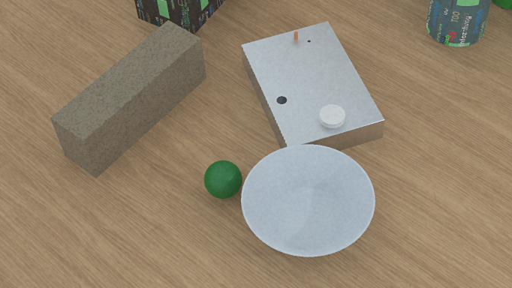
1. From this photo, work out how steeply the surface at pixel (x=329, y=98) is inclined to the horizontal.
0 degrees
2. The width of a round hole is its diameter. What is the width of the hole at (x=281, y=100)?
13 mm
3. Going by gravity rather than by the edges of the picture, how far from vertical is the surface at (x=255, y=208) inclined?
35 degrees
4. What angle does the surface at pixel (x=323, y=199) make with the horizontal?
0 degrees
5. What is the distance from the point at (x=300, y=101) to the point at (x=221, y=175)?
140 mm
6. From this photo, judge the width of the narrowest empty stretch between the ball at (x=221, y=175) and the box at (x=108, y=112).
107 mm
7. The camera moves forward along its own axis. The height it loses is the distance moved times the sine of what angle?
53 degrees
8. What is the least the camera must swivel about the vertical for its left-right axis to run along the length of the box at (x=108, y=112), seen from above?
51 degrees
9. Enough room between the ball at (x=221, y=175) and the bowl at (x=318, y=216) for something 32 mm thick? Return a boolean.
false
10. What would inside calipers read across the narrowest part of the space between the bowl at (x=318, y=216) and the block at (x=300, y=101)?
10 mm
